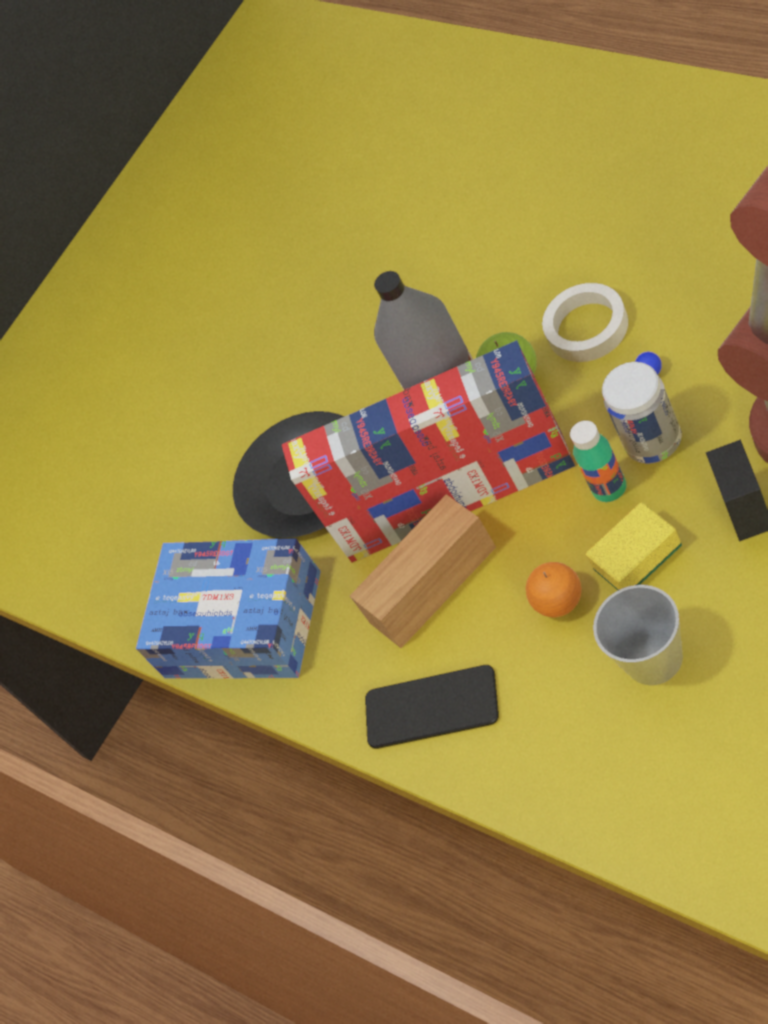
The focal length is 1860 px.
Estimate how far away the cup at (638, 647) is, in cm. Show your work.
Physical size: about 10.4 cm
Endpoints: (632, 586), (642, 683)
Size in pixels = sqrt((642 - 632)^2 + (683 - 586)^2) = 98 px
Distance = focal length * physical size / size in pixels = 1860 * 10.4 / 98 = 197.4 cm
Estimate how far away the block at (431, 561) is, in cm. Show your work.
Physical size: about 17.3 cm
Endpoints: (372, 625), (475, 515)
Size in pixels = sqrt((475 - 372)^2 + (625 - 515)^2) = 151 px
Distance = focal length * physical size / size in pixels = 1860 * 17.3 / 151 = 213.1 cm
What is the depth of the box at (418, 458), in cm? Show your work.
Physical size: about 29.3 cm
Endpoints: (312, 506), (546, 402)
Size in pixels = sqrt((546 - 312)^2 + (506 - 402)^2) = 256 px
Distance = focal length * physical size / size in pixels = 1860 * 29.3 / 256 = 212.9 cm
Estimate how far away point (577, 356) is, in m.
2.270
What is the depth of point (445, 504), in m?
2.150
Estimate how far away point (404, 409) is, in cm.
208.5
